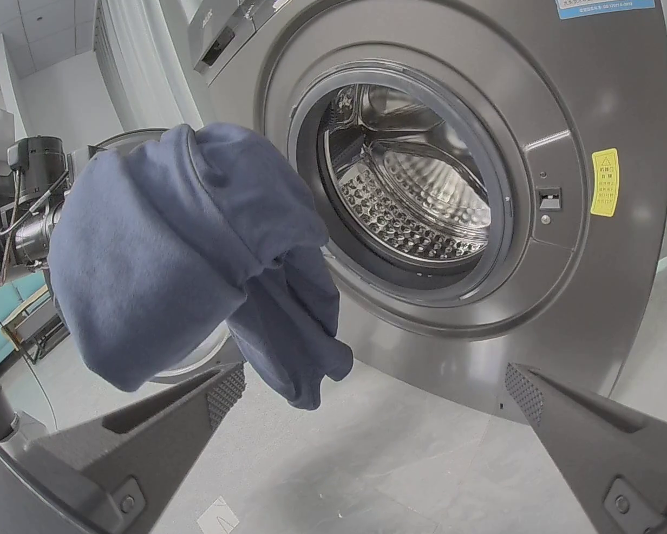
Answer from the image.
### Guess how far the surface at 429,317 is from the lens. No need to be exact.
about 16 in

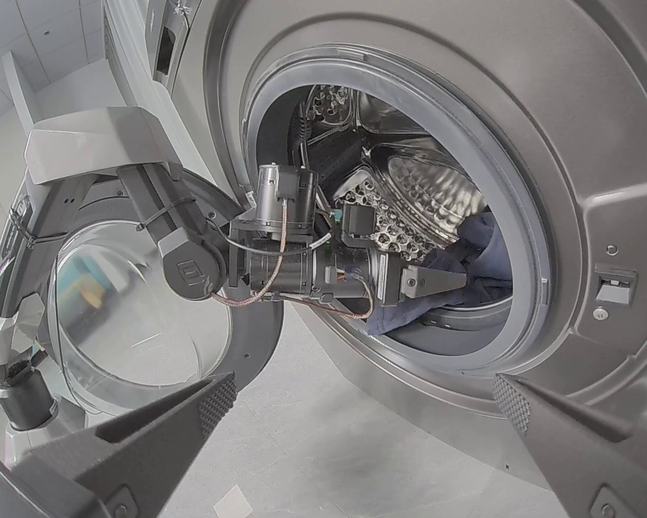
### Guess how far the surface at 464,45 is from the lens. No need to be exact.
about 3 in

